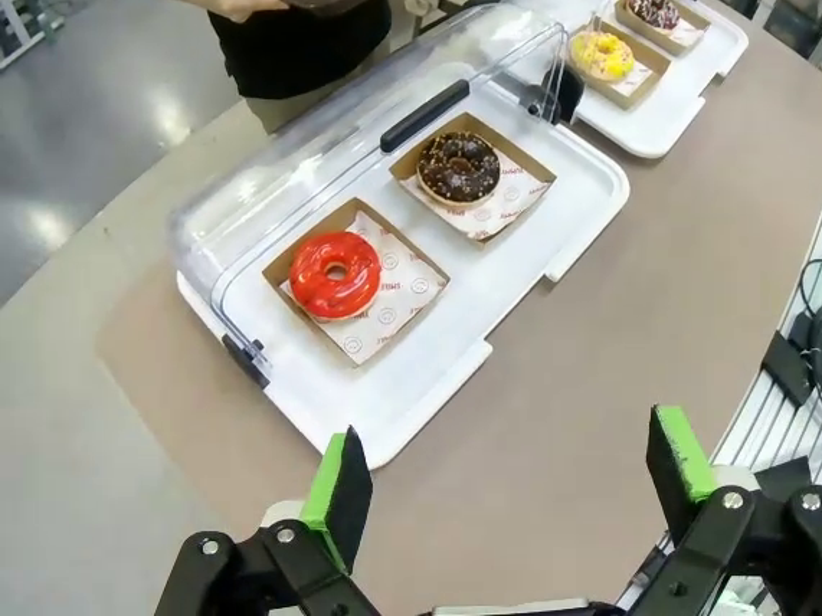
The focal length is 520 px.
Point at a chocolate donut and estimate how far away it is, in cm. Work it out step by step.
Location: (459, 167)
Endpoints: (416, 166), (500, 166)
Apparent size = 500 - 416 = 84 px
Physical size ~ 9.3 cm
Distance = focal length * physical size / apparent size = 520 * 9.3 / 84 = 57.6 cm
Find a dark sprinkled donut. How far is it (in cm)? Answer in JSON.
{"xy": [657, 10], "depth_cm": 75.0}
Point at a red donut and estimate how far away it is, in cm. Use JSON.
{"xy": [336, 274], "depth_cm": 51.0}
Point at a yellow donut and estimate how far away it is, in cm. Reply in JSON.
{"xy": [602, 55], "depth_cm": 66.8}
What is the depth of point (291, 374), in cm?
48.0
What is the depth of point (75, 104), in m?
1.779
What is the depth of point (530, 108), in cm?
60.2
